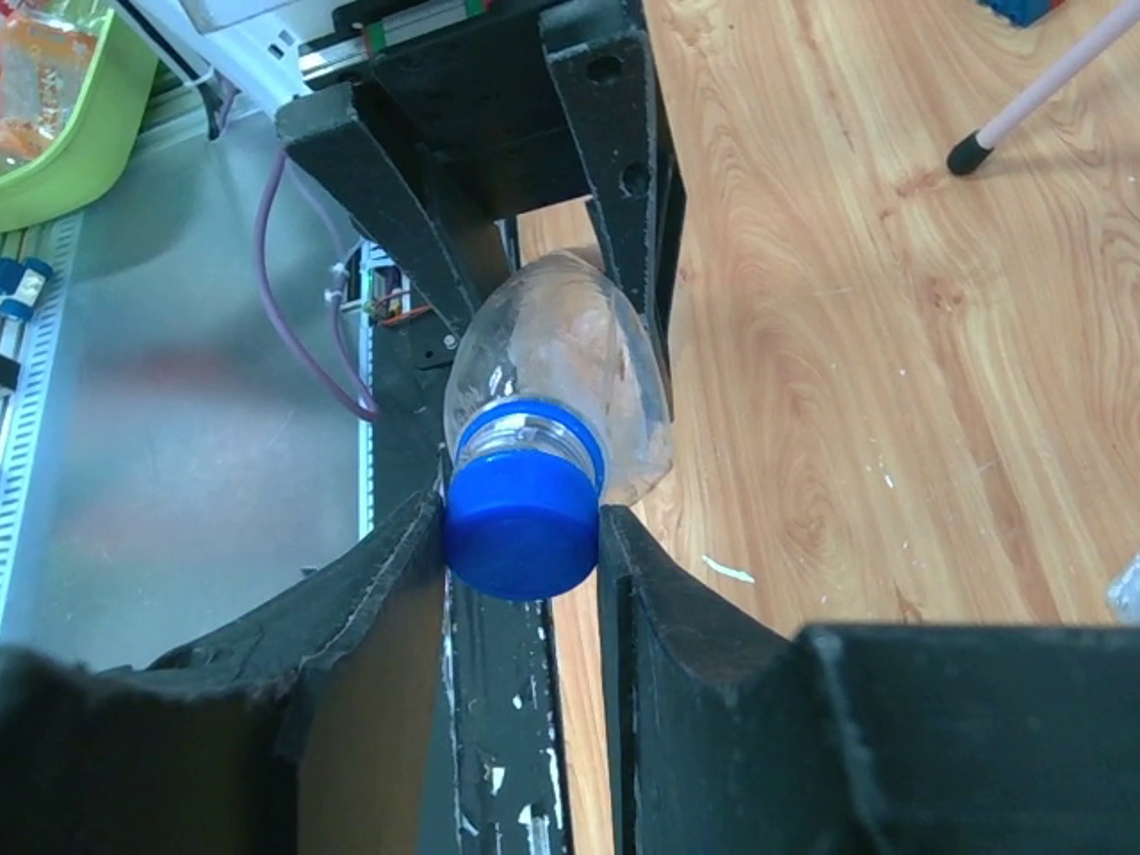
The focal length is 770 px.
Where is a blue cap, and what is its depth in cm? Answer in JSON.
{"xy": [524, 497], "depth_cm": 13.2}
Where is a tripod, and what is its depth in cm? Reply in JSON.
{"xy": [966, 155], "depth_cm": 48.3}
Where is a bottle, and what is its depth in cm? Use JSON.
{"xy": [556, 410], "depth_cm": 15.6}
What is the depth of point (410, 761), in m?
0.11
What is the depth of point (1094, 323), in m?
0.44
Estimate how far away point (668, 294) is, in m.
0.24
